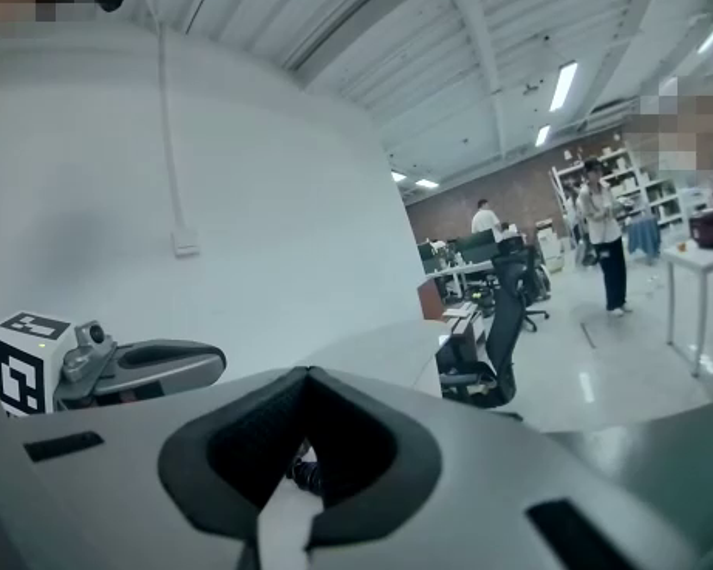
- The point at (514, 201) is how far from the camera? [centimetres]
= 502.3
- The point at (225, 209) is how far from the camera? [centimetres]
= 79.5
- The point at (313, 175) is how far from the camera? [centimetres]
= 125.4
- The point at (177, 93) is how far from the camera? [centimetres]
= 62.6
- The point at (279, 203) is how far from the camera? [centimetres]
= 102.2
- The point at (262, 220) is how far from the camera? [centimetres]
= 93.4
